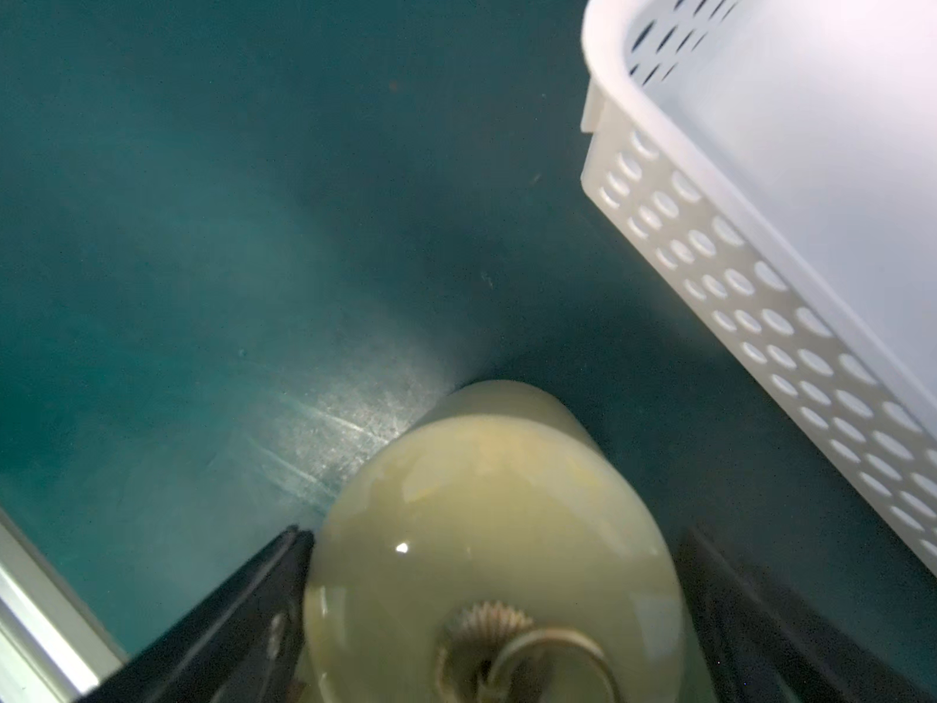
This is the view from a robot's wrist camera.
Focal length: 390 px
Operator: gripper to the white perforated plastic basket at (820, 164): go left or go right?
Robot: right
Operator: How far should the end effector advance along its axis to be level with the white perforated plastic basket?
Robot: 112 millimeters.
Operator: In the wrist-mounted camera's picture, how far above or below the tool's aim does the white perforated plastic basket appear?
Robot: 74 millimeters up in the wrist view.
